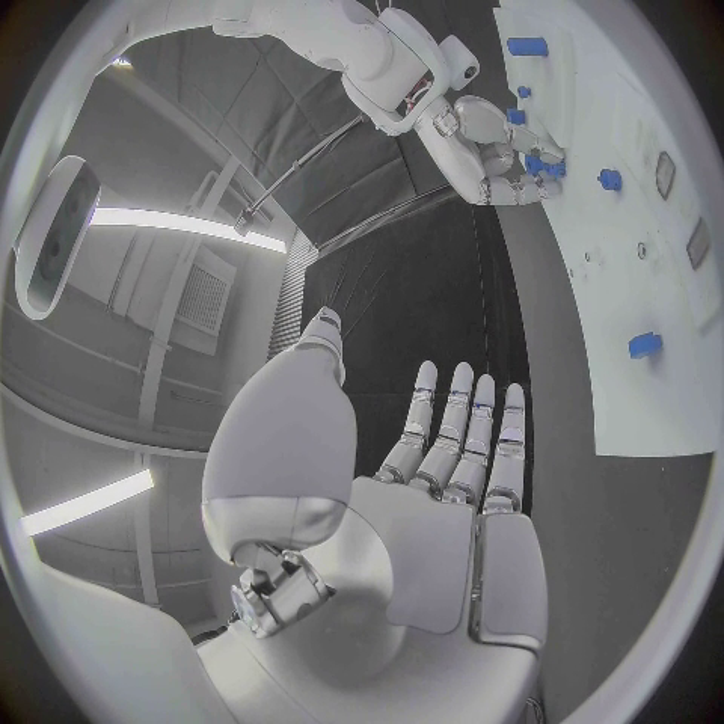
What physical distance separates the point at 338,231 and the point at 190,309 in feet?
4.819

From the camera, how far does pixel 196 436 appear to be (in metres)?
1.538

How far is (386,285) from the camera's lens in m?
0.992

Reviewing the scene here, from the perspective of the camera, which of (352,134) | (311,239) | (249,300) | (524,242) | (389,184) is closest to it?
(524,242)

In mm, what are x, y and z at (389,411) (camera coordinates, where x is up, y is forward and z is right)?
(-160, 868, 111)

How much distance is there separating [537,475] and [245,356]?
232.4cm

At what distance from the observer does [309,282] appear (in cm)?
142.8

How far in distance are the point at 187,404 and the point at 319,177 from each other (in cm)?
191.3

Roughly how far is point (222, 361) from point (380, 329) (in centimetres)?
179.2

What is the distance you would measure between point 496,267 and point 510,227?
0.335m

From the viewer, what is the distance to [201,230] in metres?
1.082

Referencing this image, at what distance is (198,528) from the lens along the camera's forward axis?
4.645ft

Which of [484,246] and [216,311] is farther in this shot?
[216,311]

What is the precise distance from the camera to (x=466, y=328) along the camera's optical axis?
2.326 ft

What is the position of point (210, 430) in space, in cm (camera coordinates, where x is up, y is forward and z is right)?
(-54.2, 171.7, -155.9)

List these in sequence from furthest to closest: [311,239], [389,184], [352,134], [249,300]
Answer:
[249,300] → [311,239] → [389,184] → [352,134]

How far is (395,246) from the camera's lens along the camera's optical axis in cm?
99.6

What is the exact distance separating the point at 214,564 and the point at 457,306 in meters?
2.672

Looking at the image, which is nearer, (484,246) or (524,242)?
(524,242)

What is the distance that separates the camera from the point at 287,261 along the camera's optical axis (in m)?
1.739

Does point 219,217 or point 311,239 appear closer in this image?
point 311,239

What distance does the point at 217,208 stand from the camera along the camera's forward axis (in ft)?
5.579

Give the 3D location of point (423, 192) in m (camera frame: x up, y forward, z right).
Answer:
(0.839, 1.063, 0.361)
